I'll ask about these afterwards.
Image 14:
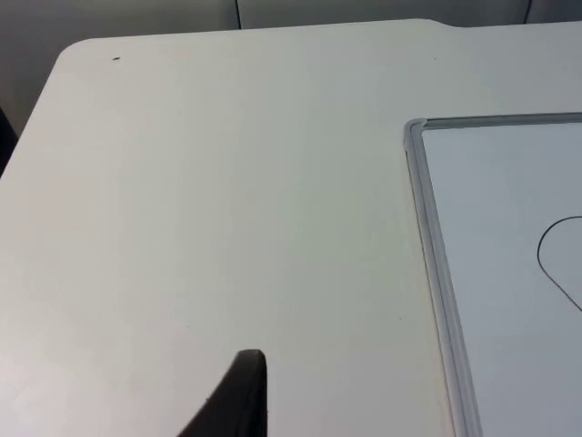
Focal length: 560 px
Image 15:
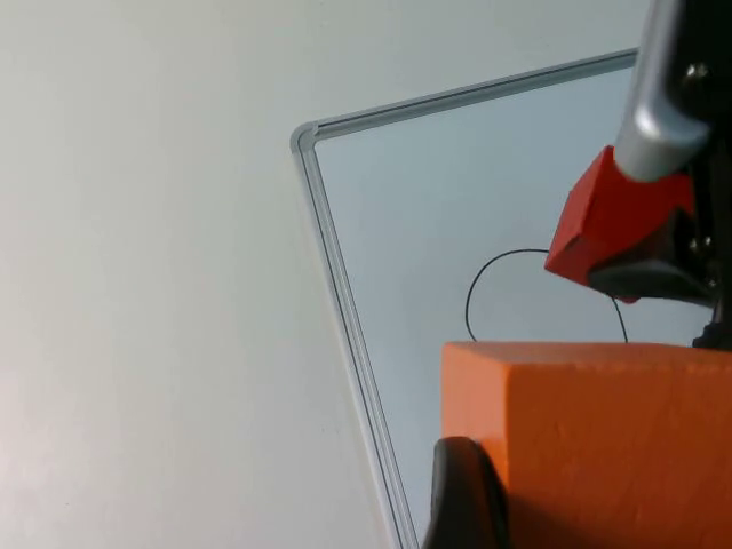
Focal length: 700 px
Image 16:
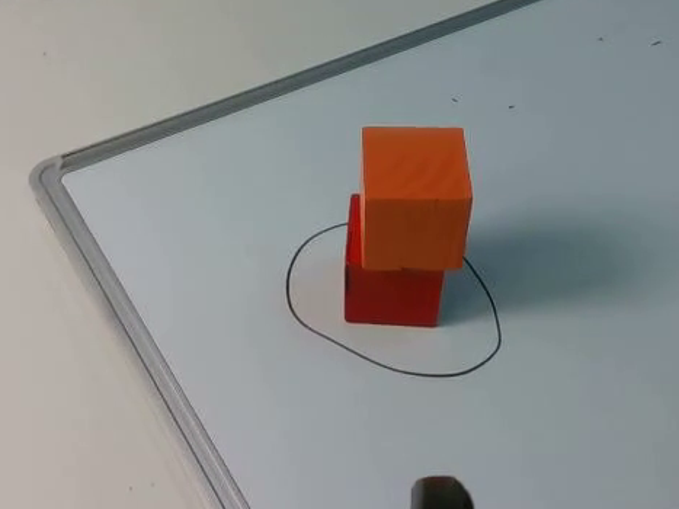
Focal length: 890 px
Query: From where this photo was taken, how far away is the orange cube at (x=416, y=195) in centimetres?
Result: The distance between the lens and the orange cube at (x=416, y=195) is 40 centimetres.
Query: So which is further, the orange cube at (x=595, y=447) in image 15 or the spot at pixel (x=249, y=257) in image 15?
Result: Measured from the camera, the farther of the orange cube at (x=595, y=447) in image 15 and the spot at pixel (x=249, y=257) in image 15 is the spot at pixel (x=249, y=257) in image 15.
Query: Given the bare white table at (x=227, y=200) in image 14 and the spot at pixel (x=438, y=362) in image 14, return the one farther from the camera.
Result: From the camera's viewpoint, the farther of the bare white table at (x=227, y=200) in image 14 and the spot at pixel (x=438, y=362) in image 14 is the bare white table at (x=227, y=200) in image 14.
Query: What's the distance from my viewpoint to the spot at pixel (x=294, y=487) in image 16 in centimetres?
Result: The estimated depth of the spot at pixel (x=294, y=487) in image 16 from the camera is 41 centimetres.
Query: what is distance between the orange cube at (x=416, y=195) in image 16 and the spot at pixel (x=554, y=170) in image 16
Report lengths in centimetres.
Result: Measured point to point, the orange cube at (x=416, y=195) in image 16 and the spot at pixel (x=554, y=170) in image 16 are 19 centimetres apart.
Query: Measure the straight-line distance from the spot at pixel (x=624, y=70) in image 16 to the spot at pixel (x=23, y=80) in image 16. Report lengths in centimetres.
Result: Straight-line distance, the spot at pixel (x=624, y=70) in image 16 to the spot at pixel (x=23, y=80) in image 16: 42 centimetres.
